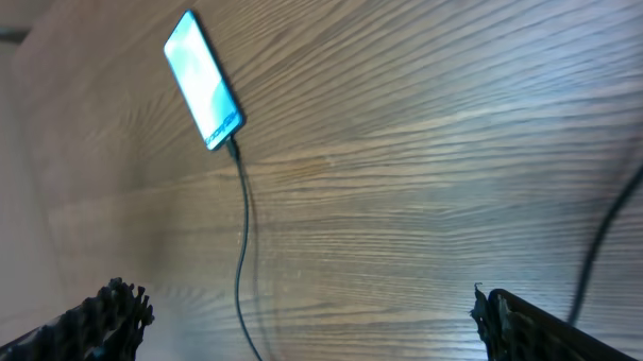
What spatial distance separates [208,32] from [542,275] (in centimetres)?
40.9

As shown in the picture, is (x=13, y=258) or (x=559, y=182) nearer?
(x=559, y=182)

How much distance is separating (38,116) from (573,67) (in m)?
0.987

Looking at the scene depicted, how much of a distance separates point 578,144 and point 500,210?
2.59 inches

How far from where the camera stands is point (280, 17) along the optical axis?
0.339 m

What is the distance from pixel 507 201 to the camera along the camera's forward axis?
25.2 centimetres

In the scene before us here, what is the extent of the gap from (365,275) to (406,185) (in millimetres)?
101

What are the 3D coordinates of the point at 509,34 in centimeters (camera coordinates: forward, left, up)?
(23.3, -12.8, 9.9)

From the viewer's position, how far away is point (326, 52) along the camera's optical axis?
0.316 m

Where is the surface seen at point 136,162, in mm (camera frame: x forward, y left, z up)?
(551, 299, 28)

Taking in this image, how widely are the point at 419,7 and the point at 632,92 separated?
148 mm

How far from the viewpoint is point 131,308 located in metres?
0.087

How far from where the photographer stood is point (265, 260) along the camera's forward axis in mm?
414

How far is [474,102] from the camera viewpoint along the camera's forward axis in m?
0.253

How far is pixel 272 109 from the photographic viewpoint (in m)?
0.366

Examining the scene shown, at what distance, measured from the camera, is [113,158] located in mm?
595

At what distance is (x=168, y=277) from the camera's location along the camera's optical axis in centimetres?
55.6

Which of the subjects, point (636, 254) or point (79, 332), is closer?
point (79, 332)

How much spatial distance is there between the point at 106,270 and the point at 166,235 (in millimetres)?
274

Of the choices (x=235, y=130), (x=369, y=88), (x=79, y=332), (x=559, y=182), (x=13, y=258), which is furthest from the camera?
(x=13, y=258)

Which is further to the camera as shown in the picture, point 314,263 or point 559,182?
point 314,263

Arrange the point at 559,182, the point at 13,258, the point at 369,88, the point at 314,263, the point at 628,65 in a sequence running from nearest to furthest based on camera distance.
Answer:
the point at 628,65, the point at 559,182, the point at 369,88, the point at 314,263, the point at 13,258

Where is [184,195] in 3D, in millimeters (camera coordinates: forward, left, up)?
(489, 195, -22)
